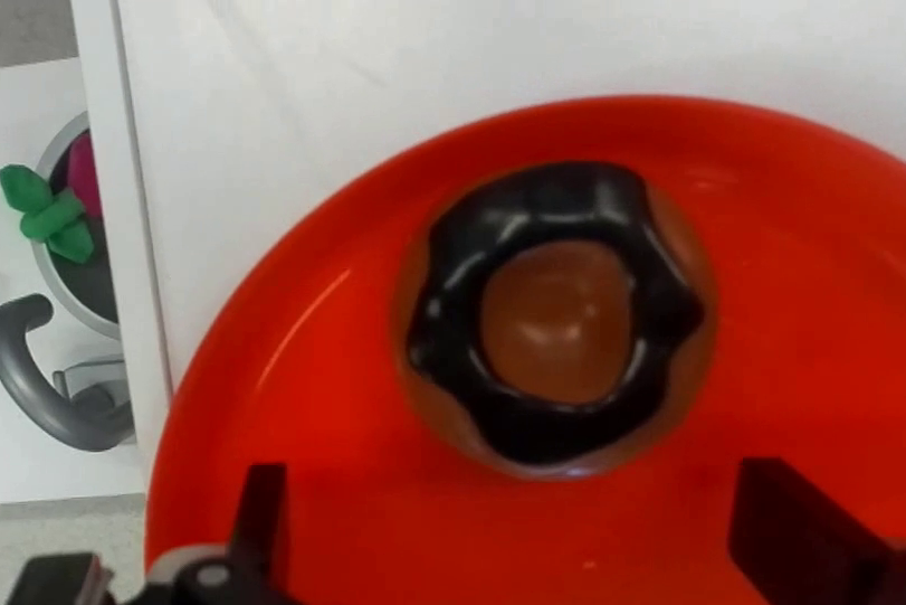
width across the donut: 58 mm
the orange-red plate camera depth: 163 mm
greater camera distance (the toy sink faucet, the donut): The toy sink faucet
